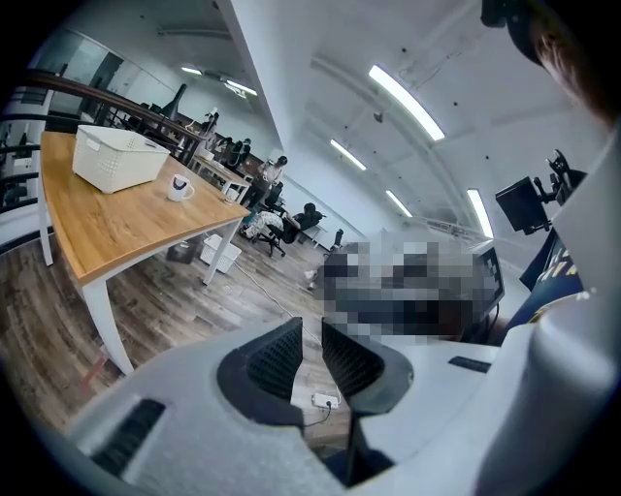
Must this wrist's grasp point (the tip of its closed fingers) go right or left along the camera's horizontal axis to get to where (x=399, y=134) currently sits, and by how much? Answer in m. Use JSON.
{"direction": "right", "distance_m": 1.752}

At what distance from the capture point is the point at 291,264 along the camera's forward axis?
268.8cm

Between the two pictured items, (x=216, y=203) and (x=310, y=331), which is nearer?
(x=216, y=203)

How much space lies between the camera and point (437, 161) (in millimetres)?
2178

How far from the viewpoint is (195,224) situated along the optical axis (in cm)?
44.9

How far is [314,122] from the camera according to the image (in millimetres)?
3646

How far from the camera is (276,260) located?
8.000 feet

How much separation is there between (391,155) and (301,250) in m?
3.447

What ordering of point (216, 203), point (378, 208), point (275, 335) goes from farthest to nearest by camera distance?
point (378, 208)
point (216, 203)
point (275, 335)

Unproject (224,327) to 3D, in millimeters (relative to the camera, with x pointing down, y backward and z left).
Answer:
(604, -904, 630)

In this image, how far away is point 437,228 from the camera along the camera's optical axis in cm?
345.5

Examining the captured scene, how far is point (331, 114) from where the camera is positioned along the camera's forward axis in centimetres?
300.0

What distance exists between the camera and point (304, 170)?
4.597 m

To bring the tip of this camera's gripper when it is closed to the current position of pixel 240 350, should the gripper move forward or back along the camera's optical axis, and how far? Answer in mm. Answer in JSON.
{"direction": "back", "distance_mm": 50}

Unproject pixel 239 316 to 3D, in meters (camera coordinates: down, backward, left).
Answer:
(0.590, -1.084, 0.595)

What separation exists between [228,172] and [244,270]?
1499mm

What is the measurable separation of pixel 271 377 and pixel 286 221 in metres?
2.387

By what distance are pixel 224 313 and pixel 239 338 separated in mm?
1239

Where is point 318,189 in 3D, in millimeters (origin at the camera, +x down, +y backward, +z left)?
(-1929, -4789, -279)

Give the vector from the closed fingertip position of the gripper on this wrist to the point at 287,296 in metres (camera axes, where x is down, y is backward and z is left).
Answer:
(0.593, -1.670, 0.296)

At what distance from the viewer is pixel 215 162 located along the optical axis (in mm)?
1907

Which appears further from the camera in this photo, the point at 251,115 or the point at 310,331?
the point at 251,115

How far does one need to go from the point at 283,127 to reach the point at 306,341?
448.6cm

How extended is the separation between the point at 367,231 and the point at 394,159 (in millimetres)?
2694

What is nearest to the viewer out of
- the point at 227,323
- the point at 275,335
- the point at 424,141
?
the point at 275,335

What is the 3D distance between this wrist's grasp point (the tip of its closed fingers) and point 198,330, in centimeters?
110.4
